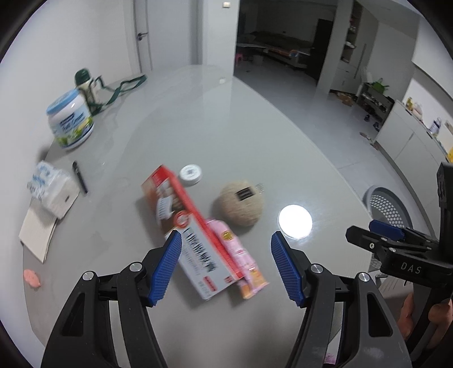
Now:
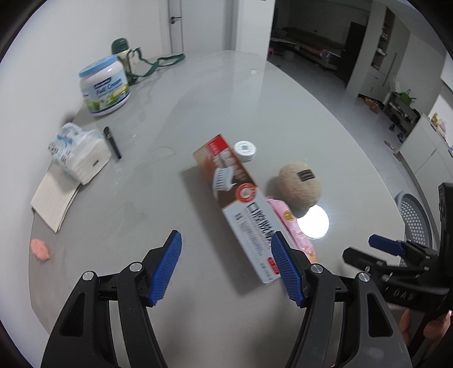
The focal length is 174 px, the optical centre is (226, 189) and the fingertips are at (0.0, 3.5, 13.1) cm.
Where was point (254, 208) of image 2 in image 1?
[189, 233]
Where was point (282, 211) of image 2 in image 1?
[220, 231]
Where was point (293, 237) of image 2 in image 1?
[231, 256]
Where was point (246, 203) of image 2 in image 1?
[182, 229]
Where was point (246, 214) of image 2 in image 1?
[183, 239]
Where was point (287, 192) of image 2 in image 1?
[227, 212]
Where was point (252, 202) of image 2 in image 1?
[187, 227]
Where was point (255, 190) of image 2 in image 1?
[189, 216]
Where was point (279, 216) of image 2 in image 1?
[216, 237]
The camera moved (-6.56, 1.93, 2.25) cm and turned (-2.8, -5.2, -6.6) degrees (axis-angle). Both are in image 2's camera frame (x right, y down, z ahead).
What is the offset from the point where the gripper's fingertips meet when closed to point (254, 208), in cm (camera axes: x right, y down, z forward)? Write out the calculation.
Same point in image 1: (189, 233)
Lens distortion: small
With the camera's turn undone = (189, 233) rotated by (2.8, 5.2, 6.6) degrees = (201, 220)
Parallax in x = 201 - 254 = -53 px
Pixels from centre = 201 - 226 = -25 px
Depth = (focal length * move right - pixels from centre * move ahead) / parallax = (174 * (-6.56) - (-25) * 2.25) / (-53) = (-1141.44 - (-56.25)) / (-53) = -1085.19 / (-53) = 20.5 cm
Right of the camera = (x - centre x) * depth / focal length = (254 - 226) * 20.5 / 174 = 3.3 cm
Down from the camera = (y - centre y) * depth / focal length = (208 - 189) * 20.5 / 174 = 2.2 cm
Offset = (right, down, depth) - fingertips = (3.3, 2.2, 20.5) - (0.0, 3.5, 13.1) = (3.3, -1.3, 7.4) cm
Between the fingers? no
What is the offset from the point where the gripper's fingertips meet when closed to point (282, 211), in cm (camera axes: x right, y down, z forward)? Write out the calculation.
Same point in image 1: (220, 231)
Lens distortion: small
With the camera's turn undone = (220, 231) rotated by (2.8, 5.2, 6.6) degrees = (231, 222)
Parallax in x = 231 - 282 = -51 px
Pixels from centre = 231 - 226 = 5 px
Depth = (focal length * move right - pixels from centre * move ahead) / parallax = (174 * (-6.56) - 5 * 2.25) / (-51) = (-1141.44 - 11.25) / (-51) = -1152.69 / (-51) = 22.6 cm
Right of the camera ~ 7.5 cm
Down from the camera ~ 2.9 cm
Offset = (right, down, depth) - fingertips = (7.5, 2.9, 22.6) - (0.0, 3.5, 13.1) = (7.5, -0.6, 9.5) cm
Between the fingers? no
